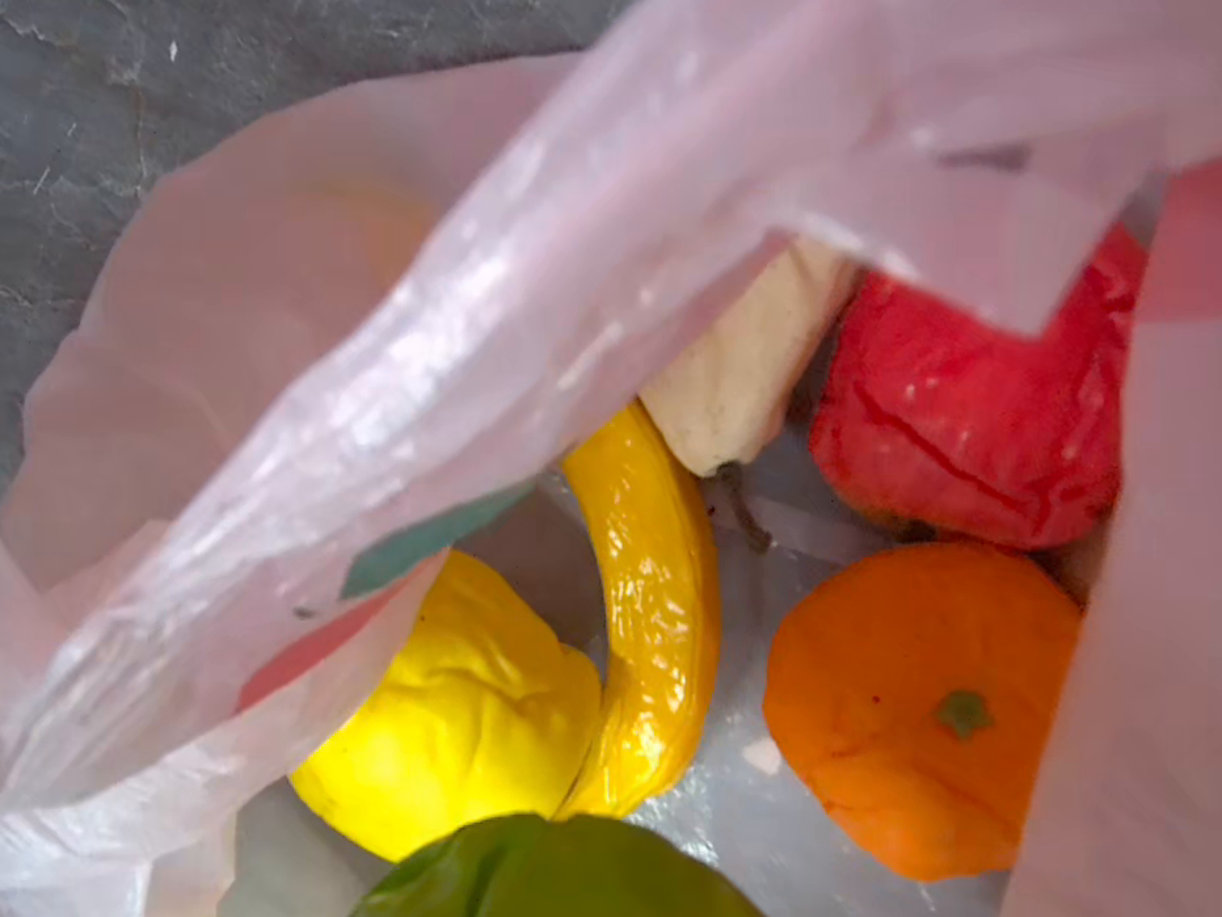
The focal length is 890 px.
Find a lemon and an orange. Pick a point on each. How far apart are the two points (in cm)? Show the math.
Lemon: at (471, 735), depth ≈ 18.0 cm
Orange: at (917, 669), depth ≈ 17.5 cm
Gap in the image plane ≈ 8.9 cm
Depth gap = 18.0 - 17.5 = 0.5 cm
Total distance = √(gap in the image plane² + depth gap²) = √(8.9² + 0.5²) = 8.9 cm
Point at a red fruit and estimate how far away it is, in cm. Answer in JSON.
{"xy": [969, 424], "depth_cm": 17.2}
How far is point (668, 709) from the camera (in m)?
0.206
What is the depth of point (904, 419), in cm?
17.8
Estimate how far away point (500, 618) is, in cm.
18.7
